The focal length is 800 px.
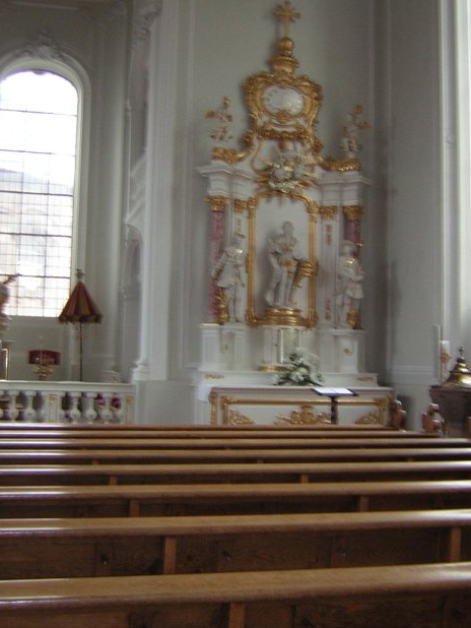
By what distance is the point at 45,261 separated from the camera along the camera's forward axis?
48.4 feet

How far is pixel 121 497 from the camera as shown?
2.84 metres

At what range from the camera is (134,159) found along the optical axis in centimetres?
1286

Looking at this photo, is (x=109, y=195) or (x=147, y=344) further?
(x=109, y=195)

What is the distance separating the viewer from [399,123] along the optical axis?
33.6 feet

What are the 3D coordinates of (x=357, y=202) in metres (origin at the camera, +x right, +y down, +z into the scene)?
(1.58, -1.43, 10.21)

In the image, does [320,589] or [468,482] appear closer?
[320,589]

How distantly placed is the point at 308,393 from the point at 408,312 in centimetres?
178

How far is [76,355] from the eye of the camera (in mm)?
14150

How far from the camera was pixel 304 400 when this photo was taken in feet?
29.7

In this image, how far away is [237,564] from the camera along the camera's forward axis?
2552 millimetres

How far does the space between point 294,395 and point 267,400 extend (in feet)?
1.07

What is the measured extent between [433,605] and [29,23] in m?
14.7

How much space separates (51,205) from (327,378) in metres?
7.55

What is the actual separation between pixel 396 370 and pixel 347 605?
8.22m

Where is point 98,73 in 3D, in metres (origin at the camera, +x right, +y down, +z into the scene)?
(-2.56, -4.51, 14.92)

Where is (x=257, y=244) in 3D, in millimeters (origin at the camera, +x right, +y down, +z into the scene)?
(277, -880, 10060)

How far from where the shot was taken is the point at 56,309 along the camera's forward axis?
48.1 feet

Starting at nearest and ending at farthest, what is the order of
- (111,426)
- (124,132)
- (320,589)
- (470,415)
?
(320,589)
(111,426)
(470,415)
(124,132)

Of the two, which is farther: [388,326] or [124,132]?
[124,132]

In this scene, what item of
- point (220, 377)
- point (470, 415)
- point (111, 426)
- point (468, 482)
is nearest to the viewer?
point (468, 482)

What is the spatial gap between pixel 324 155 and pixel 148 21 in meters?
3.06

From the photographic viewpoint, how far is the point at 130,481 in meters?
3.67
